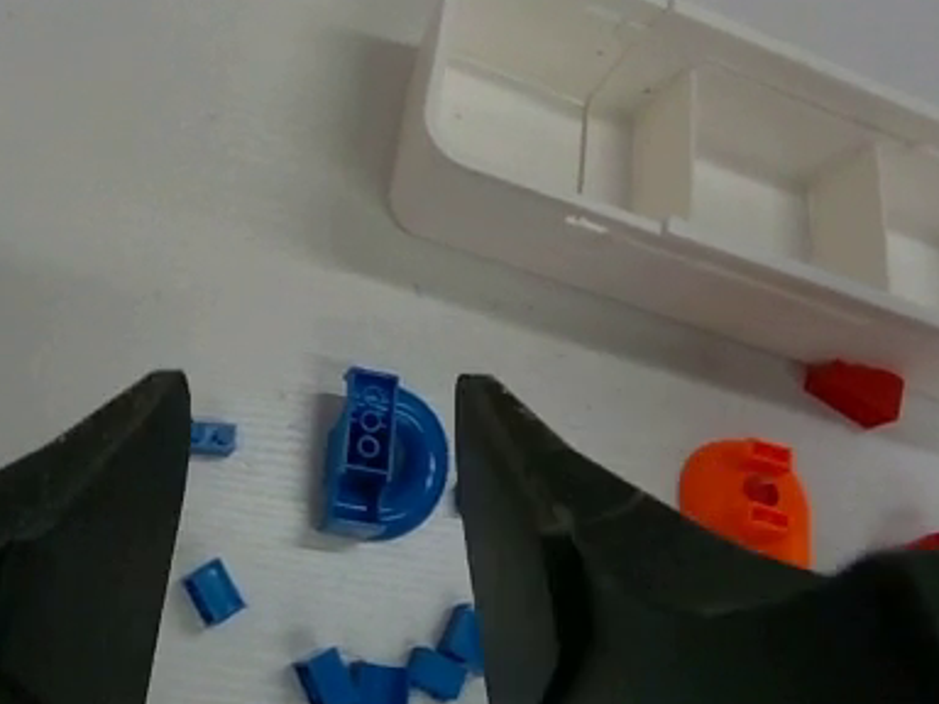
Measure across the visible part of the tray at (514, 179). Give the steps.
True size ≈ 10.8 cm
Opposite edges: (732, 339), (824, 65)
Size in the image = √((824 − 732)² + (339 − 65)²) = 289 px
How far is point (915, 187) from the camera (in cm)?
40.2
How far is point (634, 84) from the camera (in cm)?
37.5
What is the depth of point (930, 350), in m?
0.344
